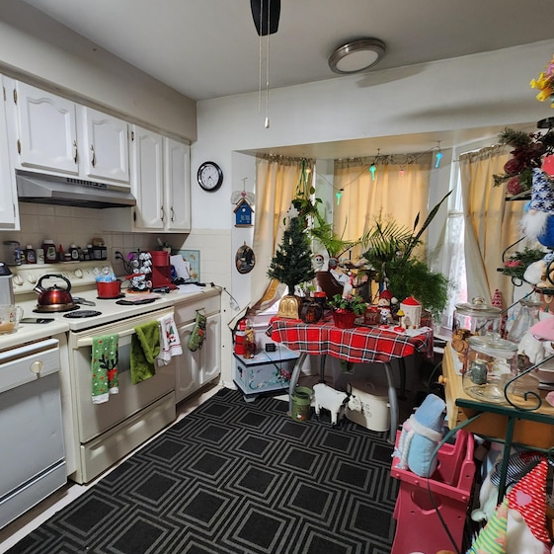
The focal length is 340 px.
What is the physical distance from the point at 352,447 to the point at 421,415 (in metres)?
0.85

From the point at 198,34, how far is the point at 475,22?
140 centimetres

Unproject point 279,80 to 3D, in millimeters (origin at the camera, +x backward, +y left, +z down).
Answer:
(-2452, -15, -1365)

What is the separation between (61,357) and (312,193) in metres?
2.27

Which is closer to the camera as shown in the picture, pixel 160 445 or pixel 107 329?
pixel 107 329

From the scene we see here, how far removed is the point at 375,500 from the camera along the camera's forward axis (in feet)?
5.64

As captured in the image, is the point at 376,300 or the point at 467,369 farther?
the point at 376,300

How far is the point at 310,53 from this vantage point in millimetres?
2098

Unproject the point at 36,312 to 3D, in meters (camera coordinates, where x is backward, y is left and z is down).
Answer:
(-1.83, 1.33, 0.20)

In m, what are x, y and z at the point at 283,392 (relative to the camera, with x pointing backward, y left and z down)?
(-2.81, -0.05, 0.96)

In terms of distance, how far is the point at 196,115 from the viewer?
2855mm

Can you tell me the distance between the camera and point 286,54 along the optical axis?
211 cm

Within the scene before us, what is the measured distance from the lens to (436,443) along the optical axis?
1.37m

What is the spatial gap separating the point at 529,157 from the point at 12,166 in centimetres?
228

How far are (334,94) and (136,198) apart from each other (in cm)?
154

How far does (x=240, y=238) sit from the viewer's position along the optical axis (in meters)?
2.87

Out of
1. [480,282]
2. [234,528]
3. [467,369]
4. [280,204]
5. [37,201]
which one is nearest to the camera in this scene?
[467,369]

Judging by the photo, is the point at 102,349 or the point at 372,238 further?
the point at 372,238

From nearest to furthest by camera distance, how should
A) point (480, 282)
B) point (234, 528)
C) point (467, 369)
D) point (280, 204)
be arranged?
point (467, 369)
point (234, 528)
point (480, 282)
point (280, 204)

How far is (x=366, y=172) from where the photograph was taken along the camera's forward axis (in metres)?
2.96

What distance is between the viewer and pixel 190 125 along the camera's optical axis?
2794 millimetres

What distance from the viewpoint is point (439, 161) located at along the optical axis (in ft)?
8.88

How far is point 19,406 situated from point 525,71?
10.0 ft
